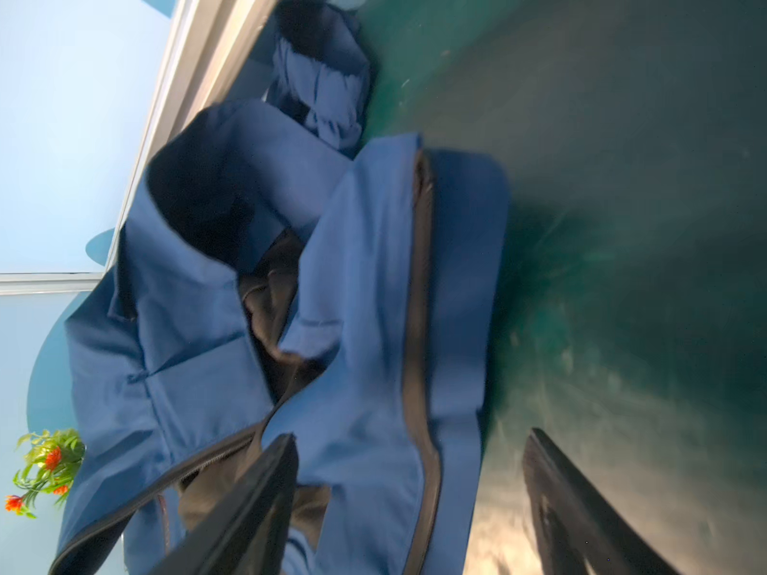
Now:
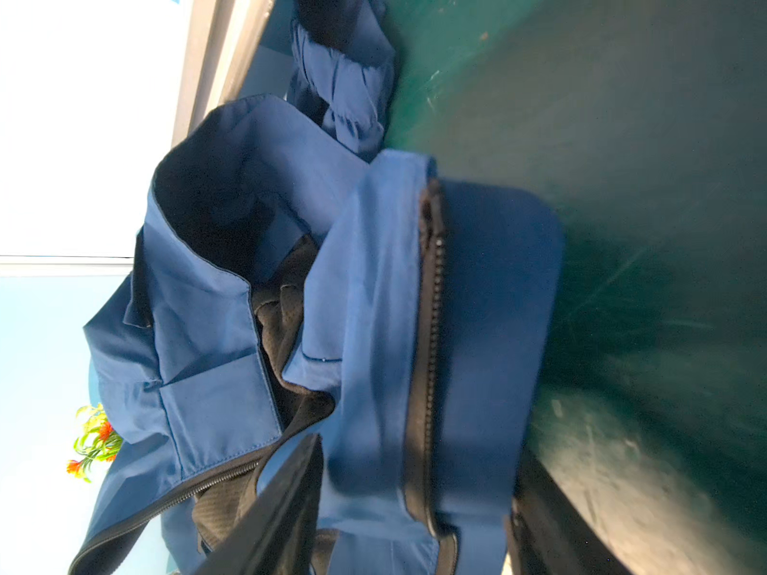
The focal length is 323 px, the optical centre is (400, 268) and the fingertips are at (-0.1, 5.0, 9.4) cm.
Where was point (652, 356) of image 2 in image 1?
[576, 285]
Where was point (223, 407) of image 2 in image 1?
[214, 389]
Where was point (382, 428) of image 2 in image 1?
[386, 345]
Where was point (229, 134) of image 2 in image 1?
[213, 134]
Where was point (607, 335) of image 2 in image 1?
[546, 276]
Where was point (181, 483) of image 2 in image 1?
[172, 467]
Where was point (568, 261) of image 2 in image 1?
[514, 222]
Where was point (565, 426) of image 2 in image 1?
[521, 351]
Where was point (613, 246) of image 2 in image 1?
[547, 208]
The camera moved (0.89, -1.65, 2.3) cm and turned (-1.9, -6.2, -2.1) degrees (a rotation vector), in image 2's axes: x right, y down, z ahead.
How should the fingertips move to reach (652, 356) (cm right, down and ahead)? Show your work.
Same point in image 1: (576, 285)
Lens distortion: small
Corrected for the turn = (576, 285) rotated by (1.9, 6.2, 2.1) degrees = (623, 283)
Shift in y = 283 - 356 = -73 px
Pixels from centre = 283 - 268 = 15 px
Depth = (focal length × move down - pixels from centre × move ahead) / shift = (323 × (-1.65) - 15 × 2.3) / (-73) = (-532.95 - 34.5) / (-73) = -567.45 / (-73) = 7.8 cm
Right of the camera = (x - centre x) × depth / focal length = (652 - 400) × 7.8 / 323 = 6.1 cm
Down from the camera = (y - centre y) × depth / focal length = (356 - 268) × 7.8 / 323 = 2.1 cm
From the fingertips = (right, down, depth) - fingertips = (6.1, 2.1, 7.8) - (-0.1, 5.0, 9.4) = (6.2, -2.9, -1.6) cm
If I closed now, would that point be between the fingertips? no
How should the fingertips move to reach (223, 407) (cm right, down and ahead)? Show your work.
Same point in image 1: (214, 389)
Lens distortion: small
Corrected for the turn = (214, 389) rotated by (1.9, 6.2, 2.1) degrees = (256, 365)
Shift in y = 365 - 407 = -42 px
Pixels from centre = 365 - 268 = 97 px
Depth = (focal length × move down - pixels from centre × move ahead) / shift = (323 × (-1.65) - 97 × 2.3) / (-42) = (-532.95 - 223.1) / (-42) = -756.05 / (-42) = 18.0 cm
Right of the camera ≈ -9.9 cm
Down from the camera ≈ 7.3 cm
From the fingertips = (right, down, depth) - fingertips = (-9.9, 7.3, 18.0) - (-0.1, 5.0, 9.4) = (-9.8, 2.3, 8.6) cm
If I closed now, would that point be between the fingertips? no
